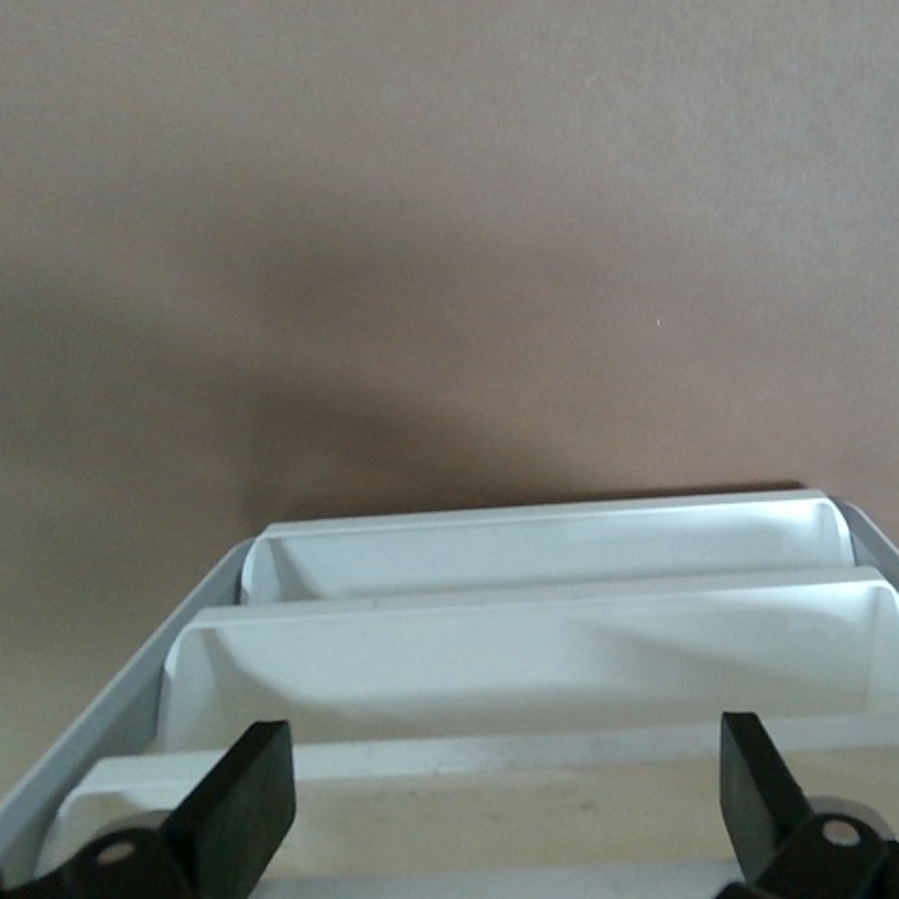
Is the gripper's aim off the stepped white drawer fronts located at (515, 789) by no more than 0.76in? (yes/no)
No
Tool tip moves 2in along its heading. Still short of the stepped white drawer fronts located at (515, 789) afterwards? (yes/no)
No
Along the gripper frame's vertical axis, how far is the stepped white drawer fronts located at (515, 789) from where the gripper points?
Down by 1.2in
